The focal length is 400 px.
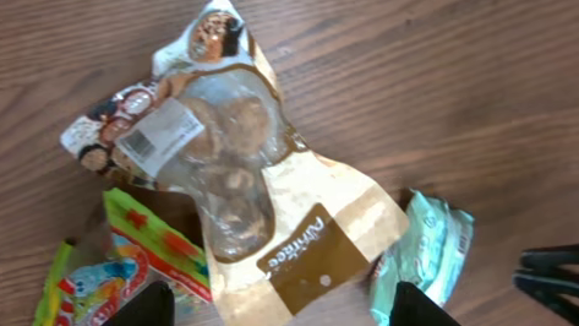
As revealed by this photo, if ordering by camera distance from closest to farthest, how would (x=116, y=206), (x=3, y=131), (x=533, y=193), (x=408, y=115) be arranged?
(x=116, y=206) → (x=3, y=131) → (x=408, y=115) → (x=533, y=193)

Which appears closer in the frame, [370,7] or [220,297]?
[220,297]

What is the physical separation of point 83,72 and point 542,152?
1.312 feet

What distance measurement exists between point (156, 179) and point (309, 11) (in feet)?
0.57

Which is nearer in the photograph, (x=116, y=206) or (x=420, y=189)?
(x=116, y=206)

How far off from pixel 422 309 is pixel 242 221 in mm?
217

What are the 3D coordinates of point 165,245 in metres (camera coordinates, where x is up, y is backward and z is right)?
(-0.059, -0.280, -0.088)

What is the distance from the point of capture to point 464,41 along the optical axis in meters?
0.34

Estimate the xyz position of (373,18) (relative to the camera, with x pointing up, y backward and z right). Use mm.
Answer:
(116, -321, 68)

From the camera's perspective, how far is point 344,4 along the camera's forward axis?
0.31 m

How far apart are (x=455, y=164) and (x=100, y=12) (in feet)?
1.03

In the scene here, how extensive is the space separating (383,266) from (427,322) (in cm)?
29.1

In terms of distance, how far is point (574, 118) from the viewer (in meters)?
0.37

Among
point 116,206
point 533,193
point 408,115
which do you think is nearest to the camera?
point 116,206

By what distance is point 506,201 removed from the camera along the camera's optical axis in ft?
1.23

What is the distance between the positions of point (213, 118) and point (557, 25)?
31.1cm

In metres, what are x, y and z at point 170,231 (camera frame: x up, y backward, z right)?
(-0.047, -0.274, -0.083)

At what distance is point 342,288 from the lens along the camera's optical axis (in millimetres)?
360

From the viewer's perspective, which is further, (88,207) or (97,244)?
(88,207)

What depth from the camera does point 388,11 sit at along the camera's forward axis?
0.32 m

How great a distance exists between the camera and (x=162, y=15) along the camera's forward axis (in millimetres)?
291

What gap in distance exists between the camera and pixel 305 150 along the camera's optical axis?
29.6 cm

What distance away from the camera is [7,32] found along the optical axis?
0.28m
